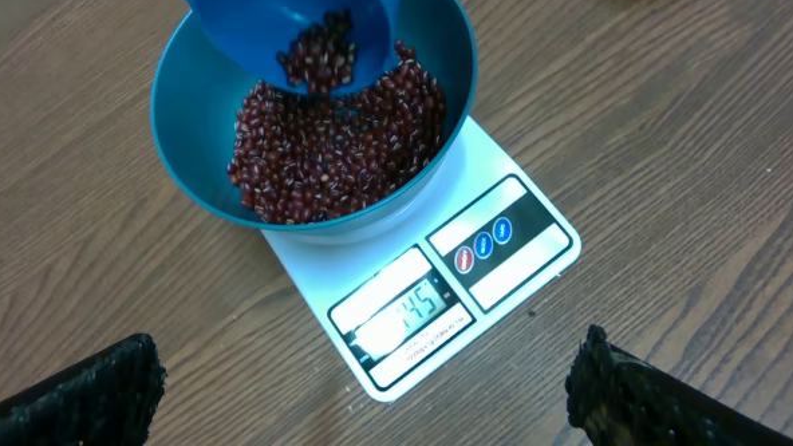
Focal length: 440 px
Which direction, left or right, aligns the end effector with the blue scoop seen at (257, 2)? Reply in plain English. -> Compared with the jaws, the blue scoop seen at (257, 2) is off to the left.
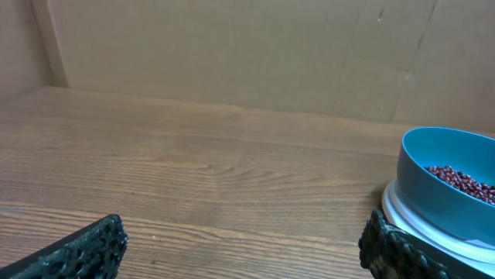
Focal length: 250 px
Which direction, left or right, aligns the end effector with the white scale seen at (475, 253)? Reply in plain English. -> Compared with the jaws, the white scale seen at (475, 253) is off to the right.
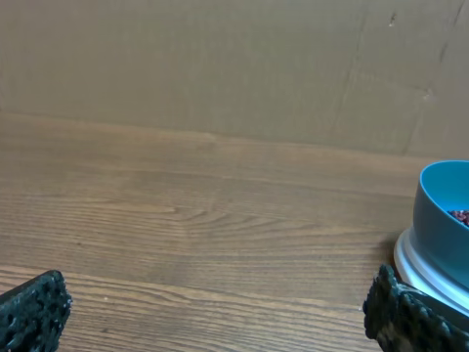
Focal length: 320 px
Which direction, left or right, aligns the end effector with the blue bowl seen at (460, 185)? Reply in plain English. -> Compared with the jaws, the blue bowl seen at (460, 185) is off to the right.
